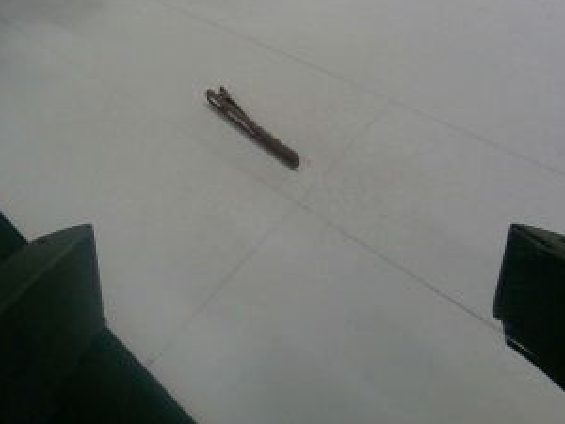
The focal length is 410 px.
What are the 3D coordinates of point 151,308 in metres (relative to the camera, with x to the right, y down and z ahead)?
(-0.063, 0.047, 0.195)

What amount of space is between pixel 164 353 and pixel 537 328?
149mm

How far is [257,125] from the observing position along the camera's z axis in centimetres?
24.3

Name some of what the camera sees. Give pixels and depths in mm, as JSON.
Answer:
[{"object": "clip", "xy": [253, 127], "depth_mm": 242}]

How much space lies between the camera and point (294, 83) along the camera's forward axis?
0.877 feet

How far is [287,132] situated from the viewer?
9.67 inches

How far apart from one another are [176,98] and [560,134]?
22.7cm

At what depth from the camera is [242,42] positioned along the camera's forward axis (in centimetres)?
29.7

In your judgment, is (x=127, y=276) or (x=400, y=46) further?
(x=400, y=46)

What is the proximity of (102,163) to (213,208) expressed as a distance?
0.083 meters

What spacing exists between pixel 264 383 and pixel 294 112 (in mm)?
158

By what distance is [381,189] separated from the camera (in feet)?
0.718

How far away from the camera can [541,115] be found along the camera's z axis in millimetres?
236

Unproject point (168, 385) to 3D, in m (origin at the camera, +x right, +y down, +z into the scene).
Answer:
(-0.050, 0.076, 0.175)

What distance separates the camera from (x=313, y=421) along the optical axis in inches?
6.43

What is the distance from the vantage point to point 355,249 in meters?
0.202

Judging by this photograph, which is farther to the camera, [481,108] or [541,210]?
[481,108]

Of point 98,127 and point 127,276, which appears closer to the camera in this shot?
point 127,276
